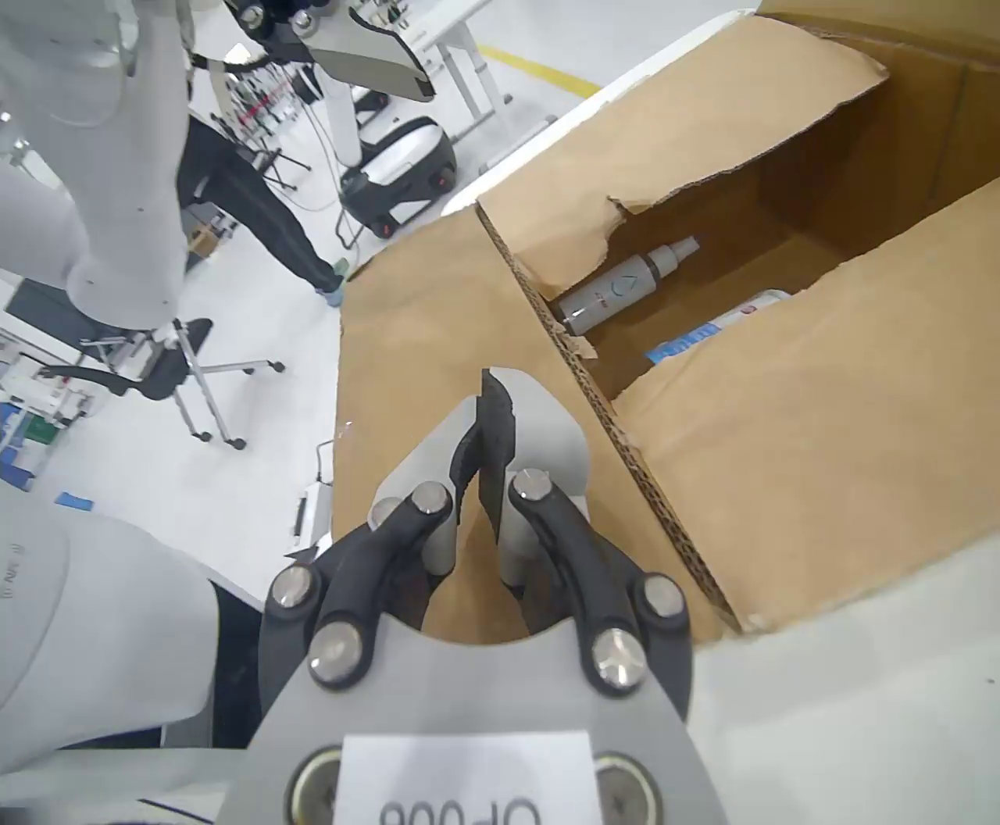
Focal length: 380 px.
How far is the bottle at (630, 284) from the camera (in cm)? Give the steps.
True size ≈ 3.4 cm
Opposite edges: (619, 265), (639, 298)
Apparent size = √((639 - 619)² + (298 - 265)²) = 39 px
Distance from the camera = focal length × true size / apparent size = 380 × 3.4 / 39 = 33.1 cm
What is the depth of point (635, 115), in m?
0.239
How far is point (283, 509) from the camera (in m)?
1.452
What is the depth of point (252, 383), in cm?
209.2
